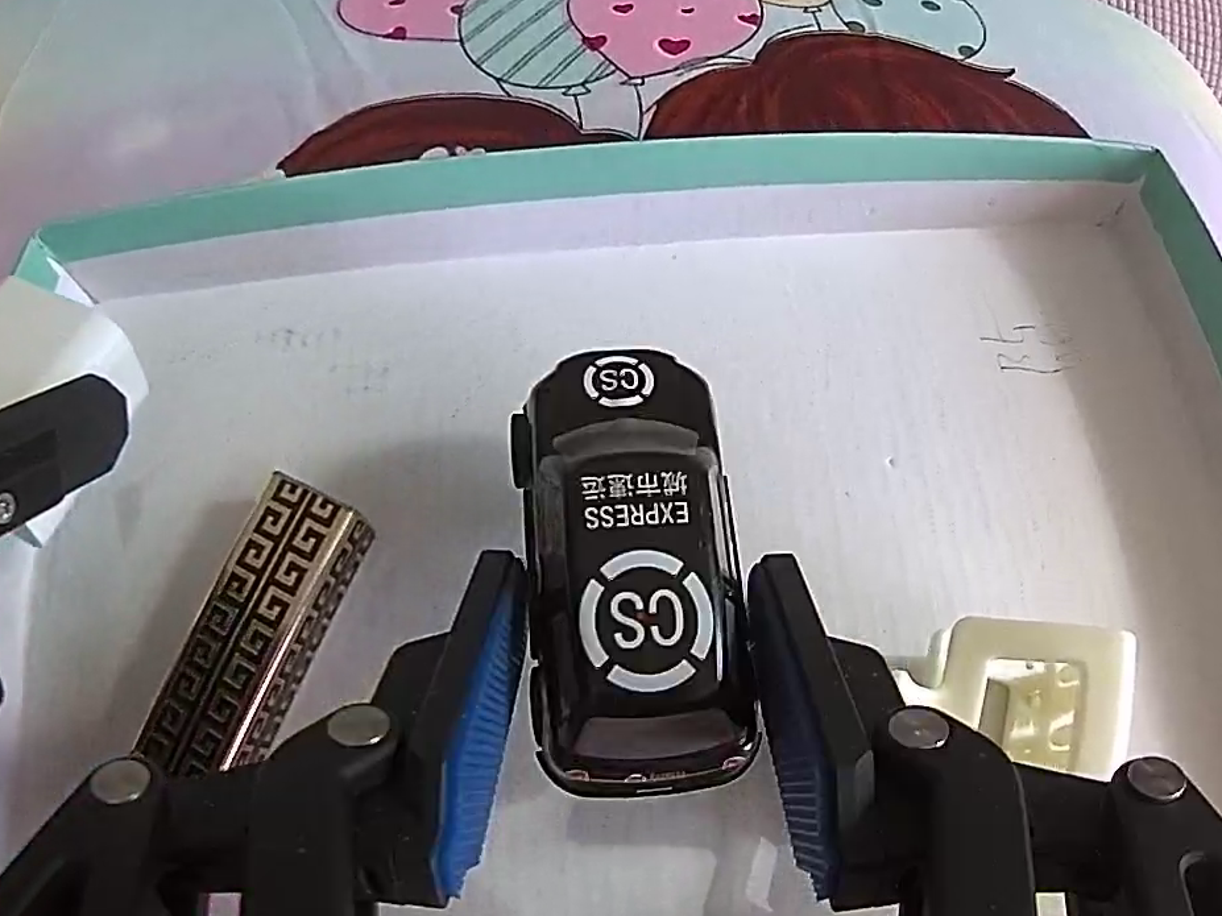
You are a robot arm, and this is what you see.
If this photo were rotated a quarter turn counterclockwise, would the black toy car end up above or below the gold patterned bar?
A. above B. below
A

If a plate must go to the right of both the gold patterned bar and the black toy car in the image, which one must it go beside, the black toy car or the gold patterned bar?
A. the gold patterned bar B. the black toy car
B

